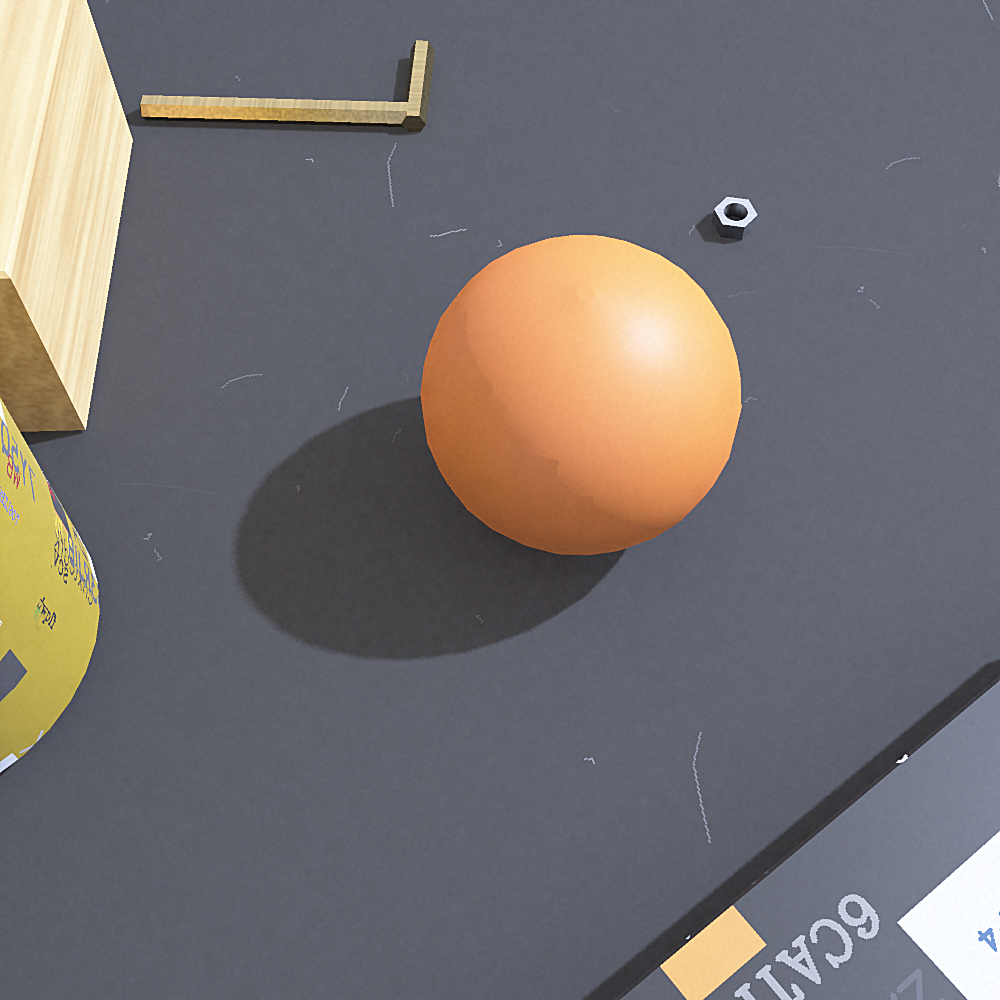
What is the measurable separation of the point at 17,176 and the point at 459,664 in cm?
14.0

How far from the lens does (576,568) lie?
0.30m

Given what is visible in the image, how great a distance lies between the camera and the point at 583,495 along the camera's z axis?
259 mm

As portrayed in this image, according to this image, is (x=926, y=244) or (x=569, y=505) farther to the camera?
(x=926, y=244)

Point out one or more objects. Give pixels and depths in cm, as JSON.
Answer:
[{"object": "ball", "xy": [581, 395], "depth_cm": 25.2}, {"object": "nut", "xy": [734, 210], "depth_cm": 35.3}]

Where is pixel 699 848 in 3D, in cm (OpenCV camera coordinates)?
(4.0, 6.9, 26.9)

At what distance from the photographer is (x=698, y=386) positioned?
260mm

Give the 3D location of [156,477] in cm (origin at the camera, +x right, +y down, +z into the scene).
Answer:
(-8.0, -0.5, 31.6)

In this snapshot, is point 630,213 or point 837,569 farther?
point 630,213

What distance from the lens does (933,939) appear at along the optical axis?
0.23 meters

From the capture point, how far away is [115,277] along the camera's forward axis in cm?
34.8

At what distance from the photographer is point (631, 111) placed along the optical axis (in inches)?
14.80

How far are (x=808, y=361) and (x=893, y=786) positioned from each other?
0.390ft

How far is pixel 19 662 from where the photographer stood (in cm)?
25.7

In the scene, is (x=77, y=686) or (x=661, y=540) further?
(x=661, y=540)

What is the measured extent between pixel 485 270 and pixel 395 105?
0.12 metres

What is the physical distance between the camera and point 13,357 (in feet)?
0.98

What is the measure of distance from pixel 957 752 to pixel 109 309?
225mm
